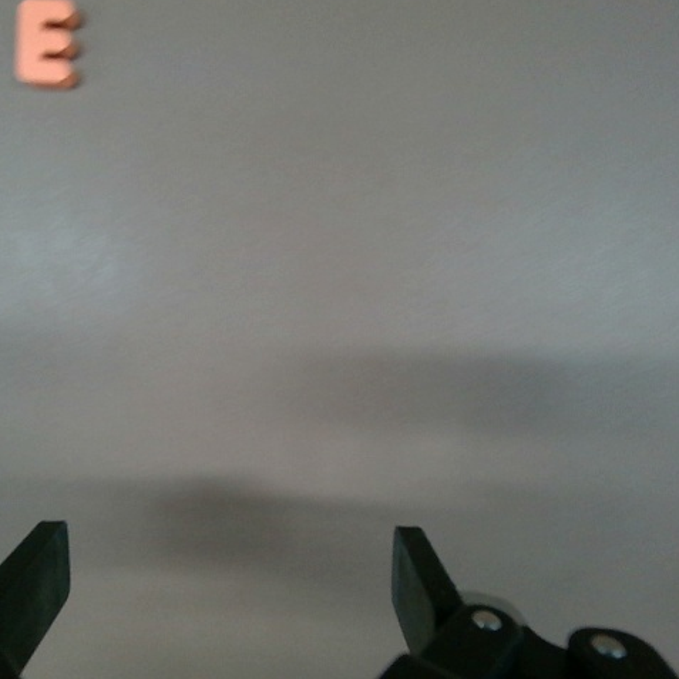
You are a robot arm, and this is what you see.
Prompt: How far must the fingertips go to be at the orange letter @ (44, 44) in cm?
Response: It's 20.6 centimeters.

